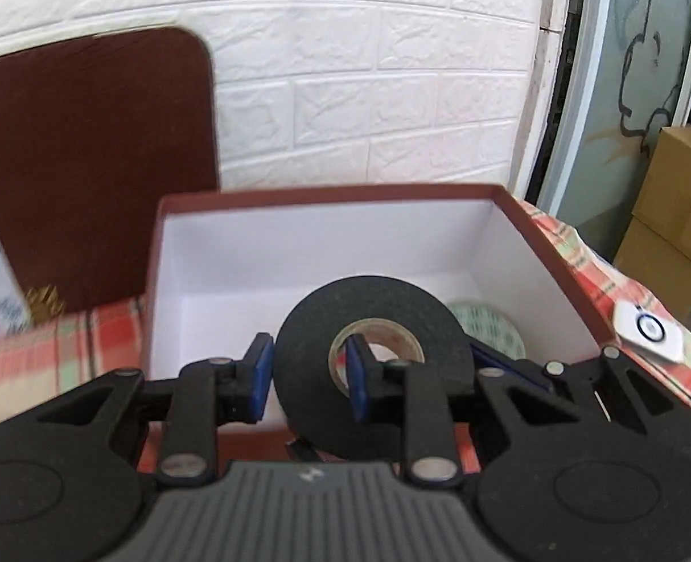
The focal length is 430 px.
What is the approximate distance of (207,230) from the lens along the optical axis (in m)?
0.314

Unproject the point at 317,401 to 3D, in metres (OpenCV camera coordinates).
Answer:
(-0.009, 0.041, 0.141)

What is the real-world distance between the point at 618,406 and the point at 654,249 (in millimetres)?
1207

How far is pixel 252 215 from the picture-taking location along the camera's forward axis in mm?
316

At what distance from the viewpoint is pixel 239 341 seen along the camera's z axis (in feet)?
1.117

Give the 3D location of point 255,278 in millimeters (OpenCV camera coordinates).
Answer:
(-78, -2, 366)

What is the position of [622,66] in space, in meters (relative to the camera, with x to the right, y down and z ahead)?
(0.596, -0.425, 0.660)

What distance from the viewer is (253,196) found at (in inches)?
12.12

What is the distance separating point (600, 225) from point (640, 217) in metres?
0.158

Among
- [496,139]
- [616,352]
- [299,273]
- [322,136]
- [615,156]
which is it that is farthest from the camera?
[615,156]

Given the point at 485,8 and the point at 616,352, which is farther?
the point at 485,8

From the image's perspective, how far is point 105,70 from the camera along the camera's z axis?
25.0cm

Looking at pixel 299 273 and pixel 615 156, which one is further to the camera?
pixel 615 156

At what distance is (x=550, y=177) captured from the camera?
712 mm

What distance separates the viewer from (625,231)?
118.5cm

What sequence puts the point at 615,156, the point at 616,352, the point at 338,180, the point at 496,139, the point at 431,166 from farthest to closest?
the point at 615,156 > the point at 496,139 > the point at 431,166 > the point at 338,180 > the point at 616,352

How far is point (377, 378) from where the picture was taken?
0.109 m

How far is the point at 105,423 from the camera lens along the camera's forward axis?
0.068 m

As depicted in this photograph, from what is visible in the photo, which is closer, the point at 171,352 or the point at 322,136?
the point at 171,352

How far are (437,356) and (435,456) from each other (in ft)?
0.295

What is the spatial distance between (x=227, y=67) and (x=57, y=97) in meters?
0.149

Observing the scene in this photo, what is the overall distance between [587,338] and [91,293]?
1.370 feet

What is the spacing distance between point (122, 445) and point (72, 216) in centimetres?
30.4
